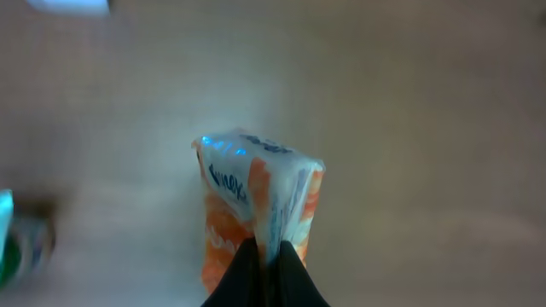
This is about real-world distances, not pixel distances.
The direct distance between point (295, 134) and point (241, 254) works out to 314 mm.
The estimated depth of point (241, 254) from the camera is 79 mm.
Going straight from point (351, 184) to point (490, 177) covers 250 mm.
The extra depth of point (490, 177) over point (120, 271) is 109 mm.
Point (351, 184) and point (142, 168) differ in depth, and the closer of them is point (142, 168).
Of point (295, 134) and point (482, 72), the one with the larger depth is point (482, 72).
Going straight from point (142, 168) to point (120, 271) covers 130 mm.
